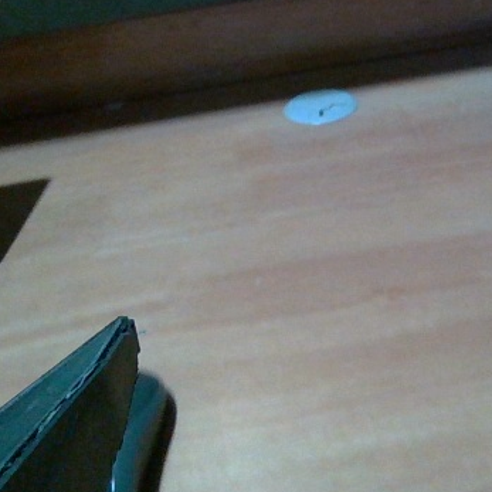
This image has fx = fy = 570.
State the distance between the gripper fingertips and the mouse at pixel x=149, y=434.
Answer: 0.168 m
